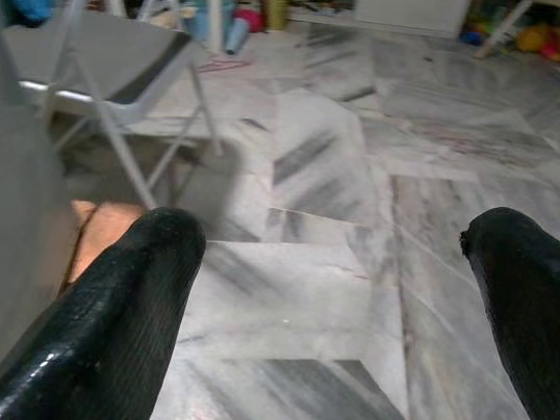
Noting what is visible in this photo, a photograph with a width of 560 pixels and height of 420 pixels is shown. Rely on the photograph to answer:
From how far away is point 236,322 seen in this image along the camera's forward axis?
3.077 ft

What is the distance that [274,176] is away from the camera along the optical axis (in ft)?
4.27

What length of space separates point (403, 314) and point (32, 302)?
756 millimetres

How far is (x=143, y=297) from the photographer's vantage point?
71mm

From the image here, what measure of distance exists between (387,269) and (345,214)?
213mm

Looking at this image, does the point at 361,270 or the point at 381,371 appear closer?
the point at 381,371

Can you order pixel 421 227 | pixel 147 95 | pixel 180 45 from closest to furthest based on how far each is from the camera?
1. pixel 147 95
2. pixel 180 45
3. pixel 421 227

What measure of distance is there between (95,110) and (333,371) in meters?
0.70

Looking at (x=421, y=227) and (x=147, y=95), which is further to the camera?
(x=421, y=227)

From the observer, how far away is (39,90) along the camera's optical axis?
81.1cm

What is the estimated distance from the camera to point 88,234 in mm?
836

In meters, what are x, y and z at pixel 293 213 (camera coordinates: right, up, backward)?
(0.038, -0.010, -1.194)

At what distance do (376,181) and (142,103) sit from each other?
766 mm

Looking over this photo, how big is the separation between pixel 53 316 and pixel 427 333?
3.307ft

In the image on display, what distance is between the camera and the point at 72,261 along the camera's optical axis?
78.2 cm

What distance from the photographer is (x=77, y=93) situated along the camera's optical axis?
2.611 ft

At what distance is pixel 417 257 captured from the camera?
111.6cm

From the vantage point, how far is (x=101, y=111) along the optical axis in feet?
2.60

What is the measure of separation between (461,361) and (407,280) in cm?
22.9

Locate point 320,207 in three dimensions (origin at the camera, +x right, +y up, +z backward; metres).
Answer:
(0.117, 0.007, -1.220)

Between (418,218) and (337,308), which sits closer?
(337,308)

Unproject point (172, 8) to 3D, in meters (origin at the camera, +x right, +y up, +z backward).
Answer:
(-0.269, 0.505, -1.062)

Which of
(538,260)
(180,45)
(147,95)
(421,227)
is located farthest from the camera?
(421,227)
